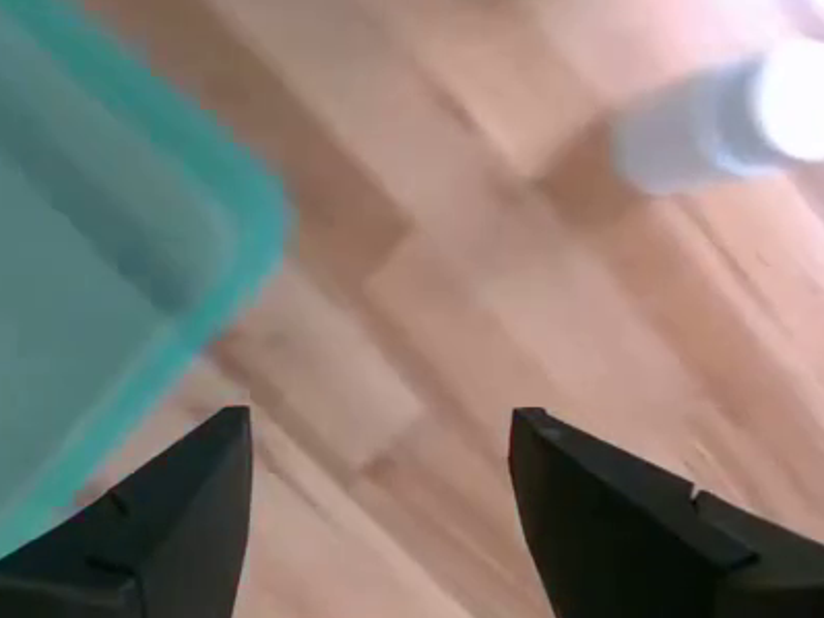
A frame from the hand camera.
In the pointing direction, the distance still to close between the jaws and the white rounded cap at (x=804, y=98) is 4 inches.
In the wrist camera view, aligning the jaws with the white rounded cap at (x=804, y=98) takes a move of 5 inches to the right and 2 inches up.
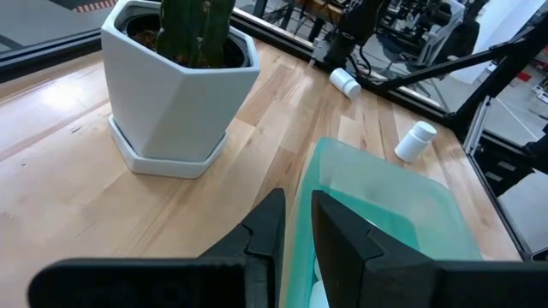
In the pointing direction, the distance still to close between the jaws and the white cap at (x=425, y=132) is 14 inches.
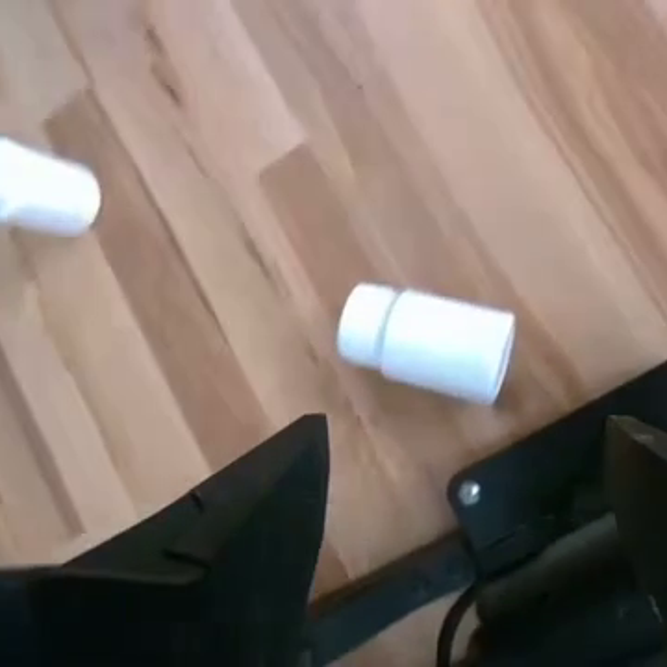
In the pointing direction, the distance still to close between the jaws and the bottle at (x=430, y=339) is 5 inches.
